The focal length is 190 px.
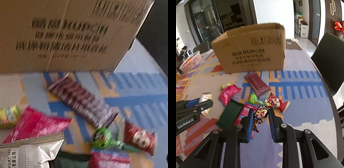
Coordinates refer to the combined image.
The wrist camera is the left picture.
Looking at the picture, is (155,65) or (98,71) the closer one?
(98,71)

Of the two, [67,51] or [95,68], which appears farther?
[95,68]

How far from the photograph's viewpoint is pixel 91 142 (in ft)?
0.714

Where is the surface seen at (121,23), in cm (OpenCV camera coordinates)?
(5.6, -8.3, 25.0)

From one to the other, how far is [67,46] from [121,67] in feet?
0.486

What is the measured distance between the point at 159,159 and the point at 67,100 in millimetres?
159

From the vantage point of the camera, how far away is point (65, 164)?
179 mm

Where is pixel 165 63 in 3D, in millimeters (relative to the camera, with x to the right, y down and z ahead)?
(337, -93, 722)

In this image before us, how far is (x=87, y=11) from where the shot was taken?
217mm

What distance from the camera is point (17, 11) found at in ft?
0.597

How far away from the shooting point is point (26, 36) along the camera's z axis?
0.696 feet

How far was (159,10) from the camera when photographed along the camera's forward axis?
730 millimetres

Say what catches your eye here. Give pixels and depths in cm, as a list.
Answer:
- open cardboard box (51, 15): 20.3 cm

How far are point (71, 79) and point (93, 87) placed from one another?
0.038m

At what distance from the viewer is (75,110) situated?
248 millimetres

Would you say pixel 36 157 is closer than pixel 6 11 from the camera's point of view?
Yes

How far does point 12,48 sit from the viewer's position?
0.714ft

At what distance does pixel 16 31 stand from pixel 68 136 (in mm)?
136
